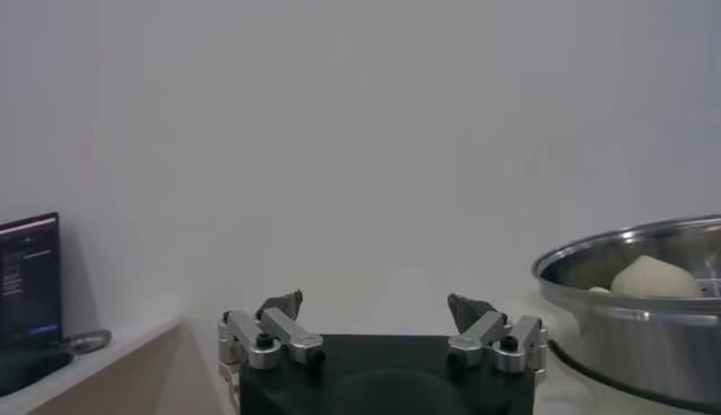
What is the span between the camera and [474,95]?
668 mm

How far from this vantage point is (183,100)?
75.0cm

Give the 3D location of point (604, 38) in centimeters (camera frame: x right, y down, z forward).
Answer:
(42.3, -30.2, 63.8)

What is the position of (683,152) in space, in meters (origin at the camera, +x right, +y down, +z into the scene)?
(0.556, -0.104, 0.634)

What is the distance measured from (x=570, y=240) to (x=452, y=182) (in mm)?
233

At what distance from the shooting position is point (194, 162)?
750 mm

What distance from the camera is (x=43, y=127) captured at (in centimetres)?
79.9

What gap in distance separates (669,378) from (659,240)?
256 millimetres

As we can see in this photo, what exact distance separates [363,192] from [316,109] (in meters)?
0.182

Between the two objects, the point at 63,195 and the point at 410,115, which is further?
the point at 63,195

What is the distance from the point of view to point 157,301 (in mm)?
772

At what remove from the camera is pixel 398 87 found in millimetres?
686

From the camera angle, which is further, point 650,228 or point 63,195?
point 63,195

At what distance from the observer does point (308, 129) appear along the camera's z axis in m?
0.713

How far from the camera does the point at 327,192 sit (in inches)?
28.00

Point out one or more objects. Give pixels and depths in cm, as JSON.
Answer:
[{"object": "steamer", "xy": [631, 321], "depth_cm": 25.1}]

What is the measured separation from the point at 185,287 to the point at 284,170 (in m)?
0.318

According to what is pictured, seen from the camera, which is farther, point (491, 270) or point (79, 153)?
point (79, 153)
